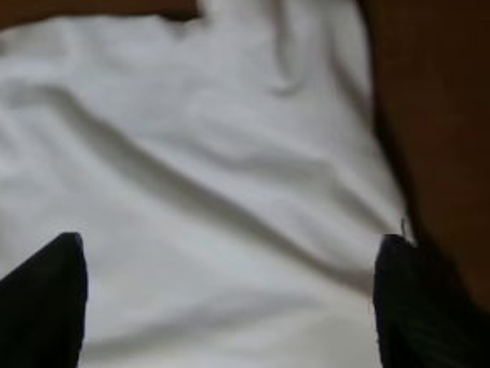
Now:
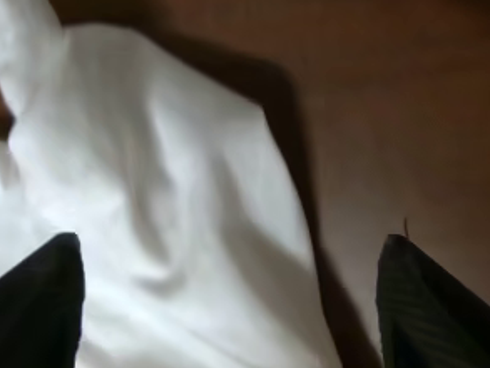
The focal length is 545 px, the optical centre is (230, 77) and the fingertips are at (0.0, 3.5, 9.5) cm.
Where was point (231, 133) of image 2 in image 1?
[336, 8]
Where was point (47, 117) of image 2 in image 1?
out of view
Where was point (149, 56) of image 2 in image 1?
out of view
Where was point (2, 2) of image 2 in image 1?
out of view
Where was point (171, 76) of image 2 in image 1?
out of view
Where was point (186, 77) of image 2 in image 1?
out of view
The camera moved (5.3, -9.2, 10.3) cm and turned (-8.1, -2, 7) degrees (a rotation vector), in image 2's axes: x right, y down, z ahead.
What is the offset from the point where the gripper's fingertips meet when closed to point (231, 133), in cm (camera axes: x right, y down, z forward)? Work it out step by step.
In image 1: (336, 8)
Lens distortion: small
With the camera's turn undone = (336, 8) rotated by (8.1, 2, -7) degrees = (345, -87)
Parallax in y = -87 - 133 = -220 px
Pixels from centre = -87 - 77 = -164 px
Depth = (focal length * move down - pixels from centre * move ahead) / parallax = (545 * (-9.2) - (-164) * 10.3) / (-220) = (-5014 - (-1689.2)) / (-220) = -3324.8 / (-220) = 15.1 cm
Right of the camera = (x - centre x) * depth / focal length = (231 - 230) * 15.1 / 545 = 0.0 cm
Down from the camera = (y - centre y) * depth / focal length = (133 - 77) * 15.1 / 545 = 1.6 cm
Offset = (right, down, depth) - fingertips = (0.0, 1.6, 15.1) - (0.0, 3.5, 9.5) = (0.0, -1.9, 5.6) cm
Between the fingers? no
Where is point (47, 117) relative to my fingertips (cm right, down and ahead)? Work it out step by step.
In image 1: out of view, so can't triangulate
Depth ≈ 14.8 cm
Right of the camera = (x - centre x) * depth / focal length = (47 - 230) * 14.8 / 545 = -5.0 cm
Down from the camera = (y - centre y) * depth / focal length = (117 - 77) * 14.8 / 545 = 1.1 cm
Offset = (right, down, depth) - fingertips = (-5.0, 1.1, 14.8) - (0.0, 3.5, 9.5) = (-5.0, -2.4, 5.3) cm
Between the fingers? no
